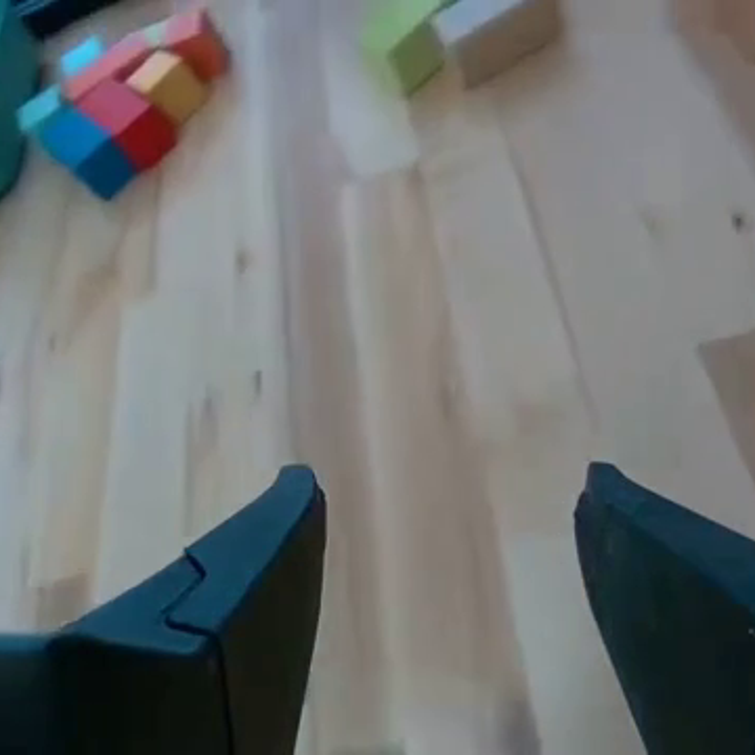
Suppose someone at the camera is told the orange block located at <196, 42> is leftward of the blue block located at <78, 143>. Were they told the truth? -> no
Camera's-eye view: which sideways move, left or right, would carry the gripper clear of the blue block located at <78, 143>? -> right
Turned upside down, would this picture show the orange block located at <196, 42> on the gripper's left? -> no
